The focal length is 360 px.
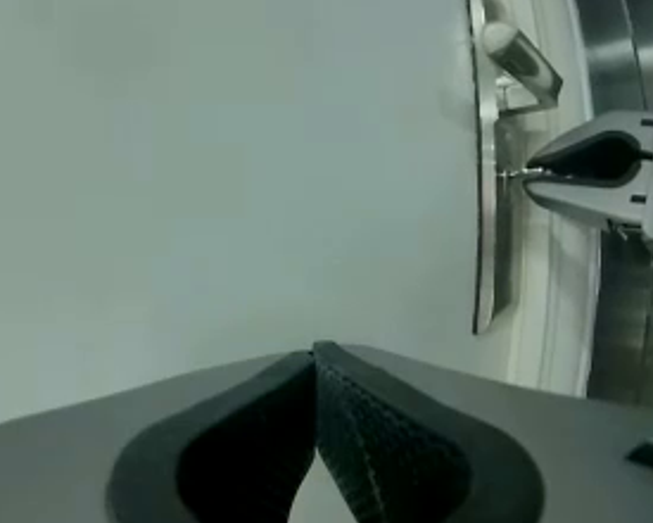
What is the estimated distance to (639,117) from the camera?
0.710 ft

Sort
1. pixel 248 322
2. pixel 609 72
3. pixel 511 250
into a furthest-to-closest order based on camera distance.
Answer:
1. pixel 609 72
2. pixel 511 250
3. pixel 248 322

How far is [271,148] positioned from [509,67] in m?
0.16

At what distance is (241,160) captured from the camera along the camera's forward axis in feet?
0.47

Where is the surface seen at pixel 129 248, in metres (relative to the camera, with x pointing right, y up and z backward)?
(-0.071, 0.002, -0.120)

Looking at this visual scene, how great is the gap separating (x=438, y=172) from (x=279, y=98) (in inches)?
5.33

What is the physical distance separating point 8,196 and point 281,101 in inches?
4.64

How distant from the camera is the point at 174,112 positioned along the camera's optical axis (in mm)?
123

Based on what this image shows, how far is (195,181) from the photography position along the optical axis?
0.13m

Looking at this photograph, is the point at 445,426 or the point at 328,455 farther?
the point at 328,455

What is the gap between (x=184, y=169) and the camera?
0.13 m

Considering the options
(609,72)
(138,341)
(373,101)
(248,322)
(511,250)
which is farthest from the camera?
(609,72)

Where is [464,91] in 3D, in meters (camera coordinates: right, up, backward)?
(0.115, 0.135, -0.261)

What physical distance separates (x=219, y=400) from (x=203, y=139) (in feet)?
0.32

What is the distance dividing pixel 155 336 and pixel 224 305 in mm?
30

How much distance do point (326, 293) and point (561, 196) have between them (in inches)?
8.24

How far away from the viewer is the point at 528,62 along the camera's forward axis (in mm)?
189

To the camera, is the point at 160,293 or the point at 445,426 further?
the point at 160,293

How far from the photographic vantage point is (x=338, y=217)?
18.4 cm

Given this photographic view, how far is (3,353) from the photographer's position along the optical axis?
96 millimetres

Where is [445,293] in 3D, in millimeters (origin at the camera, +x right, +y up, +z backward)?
(86, -25, -260)

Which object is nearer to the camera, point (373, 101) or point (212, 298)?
point (212, 298)

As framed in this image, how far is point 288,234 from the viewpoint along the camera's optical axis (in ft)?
0.54
